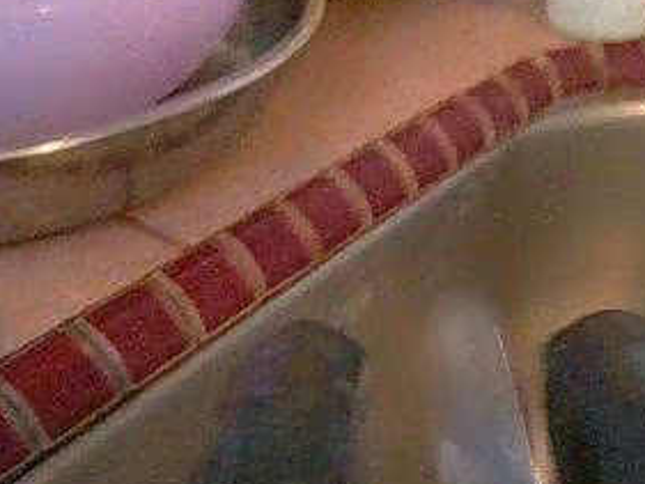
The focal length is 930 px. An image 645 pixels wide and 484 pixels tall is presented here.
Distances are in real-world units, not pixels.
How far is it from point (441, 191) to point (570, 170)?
0.06 m

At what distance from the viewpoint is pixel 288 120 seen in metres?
0.25

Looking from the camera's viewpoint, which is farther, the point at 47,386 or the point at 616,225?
the point at 616,225

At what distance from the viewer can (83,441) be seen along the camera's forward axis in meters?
0.17

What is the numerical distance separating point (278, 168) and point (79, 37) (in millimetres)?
61

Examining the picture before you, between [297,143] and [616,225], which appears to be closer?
[297,143]

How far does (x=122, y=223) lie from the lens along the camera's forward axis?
8.34 inches

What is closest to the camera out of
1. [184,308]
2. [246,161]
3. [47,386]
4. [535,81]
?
[47,386]

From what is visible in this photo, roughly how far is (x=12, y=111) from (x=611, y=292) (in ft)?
0.66

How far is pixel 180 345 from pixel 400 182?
79mm

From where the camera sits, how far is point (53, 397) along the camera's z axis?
171mm

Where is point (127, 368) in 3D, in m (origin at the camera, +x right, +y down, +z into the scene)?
(-0.038, 0.025, 0.181)

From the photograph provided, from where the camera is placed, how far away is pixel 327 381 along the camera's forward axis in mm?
87

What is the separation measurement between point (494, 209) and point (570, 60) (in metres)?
0.06

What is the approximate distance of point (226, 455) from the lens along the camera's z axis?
0.08 metres

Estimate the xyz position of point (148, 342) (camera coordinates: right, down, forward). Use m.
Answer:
(-0.035, 0.020, 0.185)

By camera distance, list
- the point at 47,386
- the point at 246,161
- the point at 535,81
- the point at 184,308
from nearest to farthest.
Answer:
the point at 47,386
the point at 184,308
the point at 246,161
the point at 535,81

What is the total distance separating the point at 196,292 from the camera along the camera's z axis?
7.73 inches

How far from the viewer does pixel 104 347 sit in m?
0.18

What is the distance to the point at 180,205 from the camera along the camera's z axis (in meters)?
0.22

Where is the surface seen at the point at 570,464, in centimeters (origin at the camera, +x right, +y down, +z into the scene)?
(2.3, 2.1, 8.4)

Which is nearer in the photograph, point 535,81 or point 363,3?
point 535,81

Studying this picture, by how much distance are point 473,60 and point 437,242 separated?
71 mm
